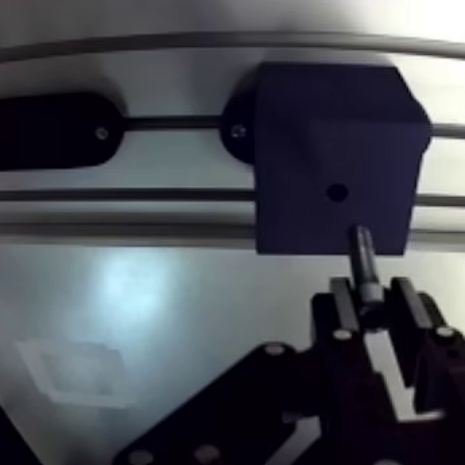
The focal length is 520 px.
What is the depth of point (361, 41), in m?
0.259
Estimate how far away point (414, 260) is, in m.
0.336
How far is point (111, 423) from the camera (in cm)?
47.9
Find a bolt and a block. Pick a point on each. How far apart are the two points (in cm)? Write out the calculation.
Bolt: at (364, 263), depth: about 18.7 cm
Block: at (330, 123), depth: about 21.2 cm
Gap across the image: about 5.9 cm
Depth gap = 21.2 - 18.7 = 2.5 cm
Straight-line distance = sqrt(gap across the image^2 + depth gap^2) = sqrt(5.9^2 + 2.5^2) = 6.4 cm
